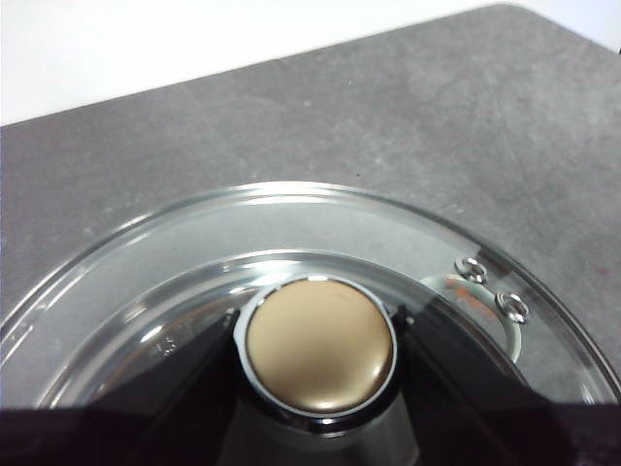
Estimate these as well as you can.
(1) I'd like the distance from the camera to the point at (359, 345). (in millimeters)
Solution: 103
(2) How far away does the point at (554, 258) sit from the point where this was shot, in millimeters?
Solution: 457
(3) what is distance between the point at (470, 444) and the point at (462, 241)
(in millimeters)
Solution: 160
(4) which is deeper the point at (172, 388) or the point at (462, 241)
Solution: point at (462, 241)
